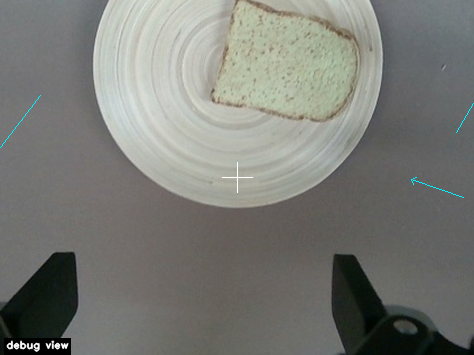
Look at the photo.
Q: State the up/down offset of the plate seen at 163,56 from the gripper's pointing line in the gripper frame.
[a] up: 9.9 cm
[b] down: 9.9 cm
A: [a]
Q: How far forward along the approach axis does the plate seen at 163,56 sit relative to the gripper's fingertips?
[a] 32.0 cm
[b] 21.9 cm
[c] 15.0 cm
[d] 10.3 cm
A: [a]
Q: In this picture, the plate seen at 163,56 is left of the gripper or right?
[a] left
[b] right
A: [a]
